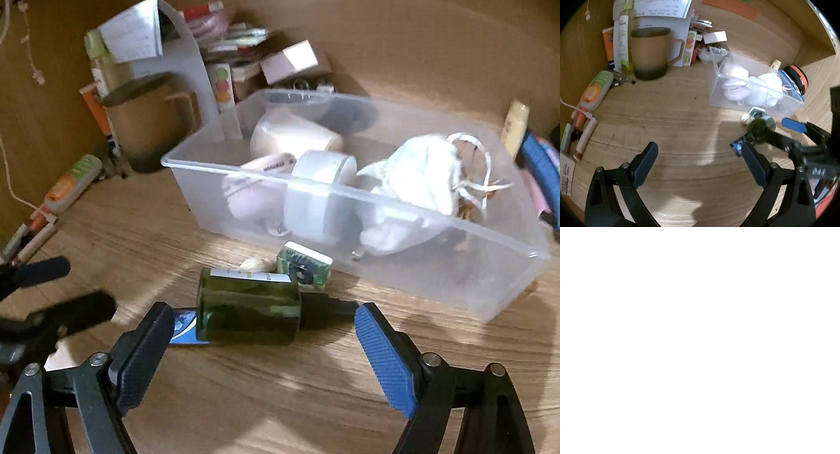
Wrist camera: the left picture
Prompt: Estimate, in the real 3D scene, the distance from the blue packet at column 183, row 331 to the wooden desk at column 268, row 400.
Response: I get 68 millimetres.

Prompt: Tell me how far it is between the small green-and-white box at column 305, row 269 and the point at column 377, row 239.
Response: Straight line: 51 millimetres.

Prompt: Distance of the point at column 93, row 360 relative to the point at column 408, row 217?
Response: Looks like 143 millimetres.

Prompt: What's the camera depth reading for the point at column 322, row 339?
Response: The depth is 147 millimetres.

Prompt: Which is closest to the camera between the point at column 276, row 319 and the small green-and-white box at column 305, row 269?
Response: The point at column 276, row 319 is closest.

